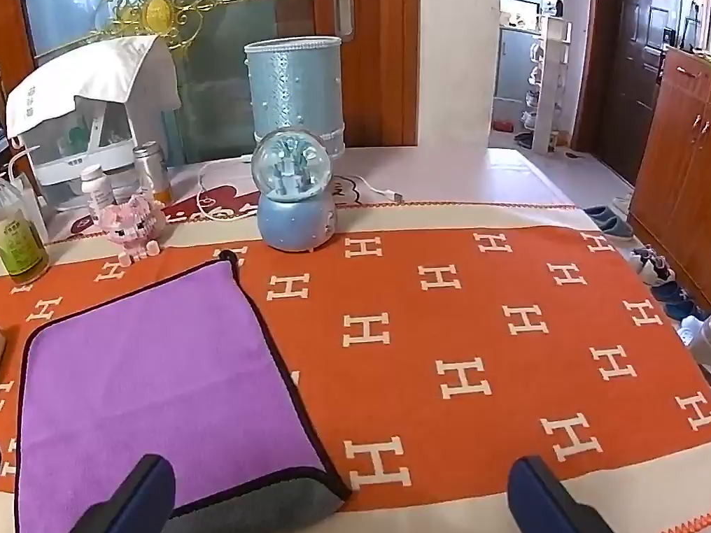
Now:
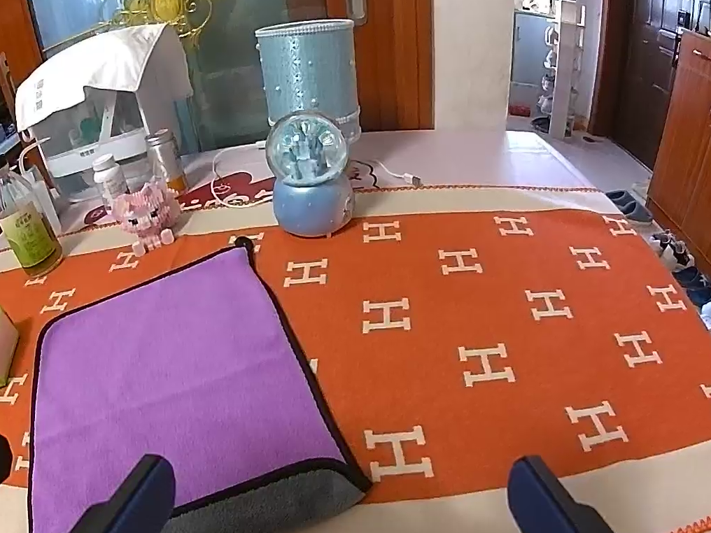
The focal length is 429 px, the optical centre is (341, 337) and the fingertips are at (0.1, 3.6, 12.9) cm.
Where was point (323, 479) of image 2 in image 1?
[303, 488]
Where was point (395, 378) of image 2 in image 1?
[374, 390]
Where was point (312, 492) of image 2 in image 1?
[293, 499]
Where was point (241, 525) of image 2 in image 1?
[224, 532]
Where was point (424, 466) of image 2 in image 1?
[402, 475]
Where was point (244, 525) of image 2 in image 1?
[227, 532]
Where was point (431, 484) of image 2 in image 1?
[409, 493]
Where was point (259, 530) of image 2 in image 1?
out of view
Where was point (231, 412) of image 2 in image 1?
[212, 421]
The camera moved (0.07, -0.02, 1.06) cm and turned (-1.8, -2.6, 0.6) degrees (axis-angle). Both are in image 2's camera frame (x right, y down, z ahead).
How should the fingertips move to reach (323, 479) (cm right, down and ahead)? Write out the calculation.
In image 1: (303, 488)
Lens distortion: small
With the camera's turn undone = (303, 488) rotated by (1.8, 2.6, -0.6) degrees = (324, 473)
Disparity in y = 473 - 479 = -6 px, too small to triangulate
Depth ≈ 28.6 cm
Right of the camera ≈ -1.3 cm
Down from the camera ≈ 9.9 cm
From the fingertips = (right, down, depth) - fingertips = (-1.3, 9.9, 28.6) - (0.1, 3.6, 12.9) = (-1.4, 6.3, 15.7) cm
If I closed now, would that point be between the fingertips? no
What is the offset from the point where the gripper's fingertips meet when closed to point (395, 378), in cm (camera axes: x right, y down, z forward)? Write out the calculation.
In image 1: (374, 390)
Lens distortion: small
With the camera's turn undone = (374, 390) rotated by (1.8, 2.6, -0.6) degrees = (394, 376)
Disparity in y = 376 - 378 = -2 px, too small to triangulate
Depth ≈ 37.0 cm
Right of the camera = (x - centre x) · depth / focal length = (395 - 341) · 37.0 / 429 = 4.7 cm
Down from the camera = (y - centre y) · depth / focal length = (378 - 337) · 37.0 / 429 = 3.5 cm
From the fingertips = (right, down, depth) - fingertips = (4.7, 3.5, 37.0) - (0.1, 3.6, 12.9) = (4.6, -0.1, 24.1) cm
If I closed now, would that point be between the fingertips? no
